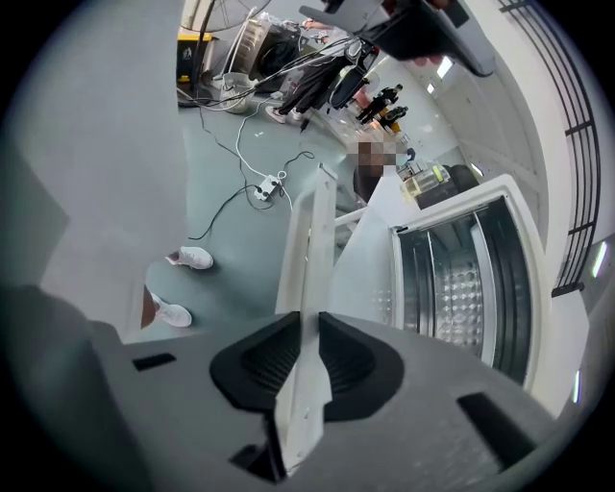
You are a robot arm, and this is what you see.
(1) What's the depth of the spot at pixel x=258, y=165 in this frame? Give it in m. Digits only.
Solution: 1.038
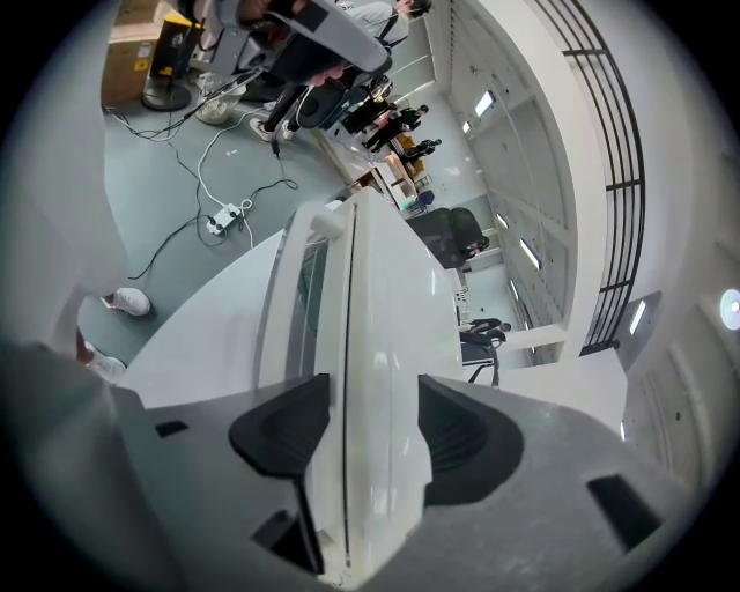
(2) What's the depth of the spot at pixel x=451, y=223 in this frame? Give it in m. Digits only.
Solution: 1.077
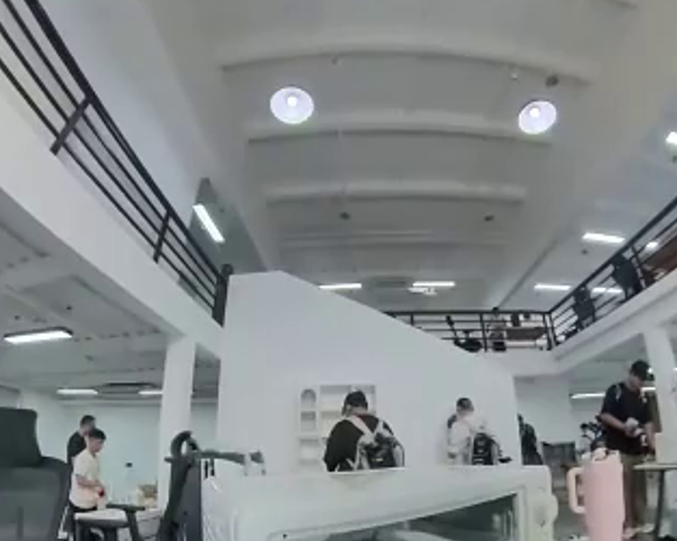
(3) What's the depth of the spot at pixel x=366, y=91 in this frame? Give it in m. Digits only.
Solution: 5.208
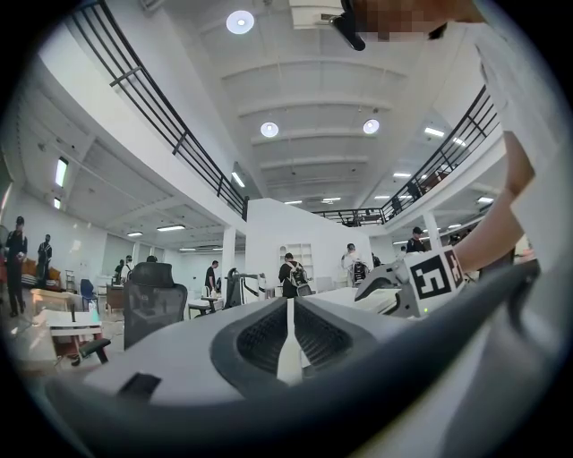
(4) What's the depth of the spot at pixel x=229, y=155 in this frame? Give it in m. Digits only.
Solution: 3.899
